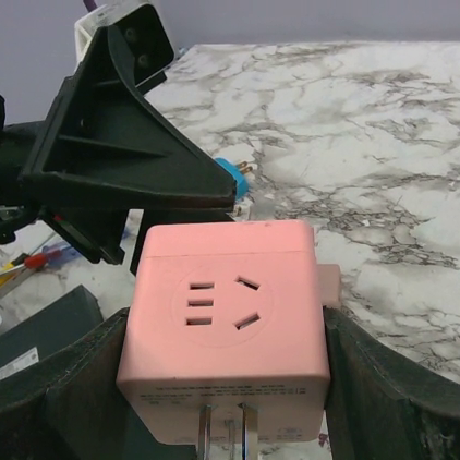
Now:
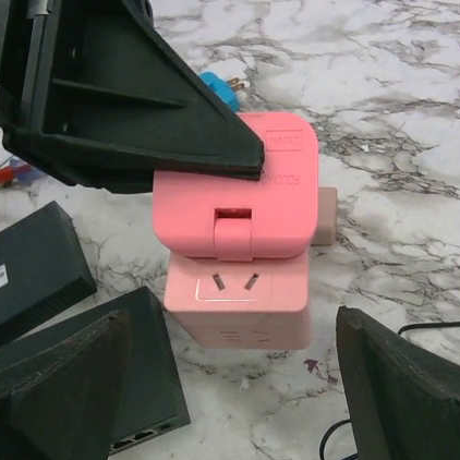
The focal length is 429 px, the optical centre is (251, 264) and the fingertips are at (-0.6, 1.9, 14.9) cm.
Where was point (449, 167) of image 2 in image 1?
[446, 238]
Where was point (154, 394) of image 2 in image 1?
out of view
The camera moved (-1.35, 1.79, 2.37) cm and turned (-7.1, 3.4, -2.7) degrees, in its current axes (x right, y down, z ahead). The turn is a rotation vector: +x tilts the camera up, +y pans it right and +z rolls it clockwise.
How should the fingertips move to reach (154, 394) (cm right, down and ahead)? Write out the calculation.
Match in image 1: out of view, so can't triangulate
Estimated depth ≈ 26.9 cm
Right of the camera = (x - centre x) · depth / focal length = (154 - 251) · 26.9 / 429 = -6.1 cm
Down from the camera = (y - centre y) · depth / focal length = (394 - 264) · 26.9 / 429 = 8.2 cm
From the fingertips = (right, down, depth) - fingertips = (-6.1, 8.2, 26.9) - (-0.6, 1.9, 14.9) = (-5.5, 6.3, 12.0) cm
Is that point where the fingertips would close? no
